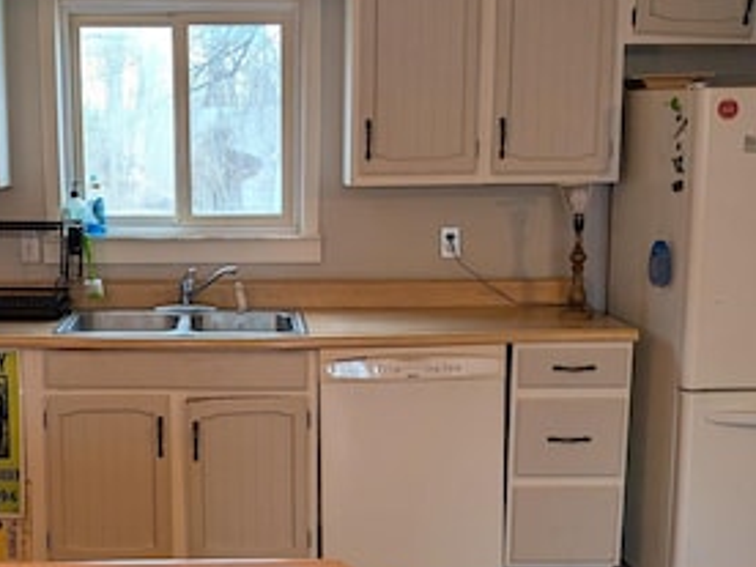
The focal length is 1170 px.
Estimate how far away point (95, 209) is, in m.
4.145
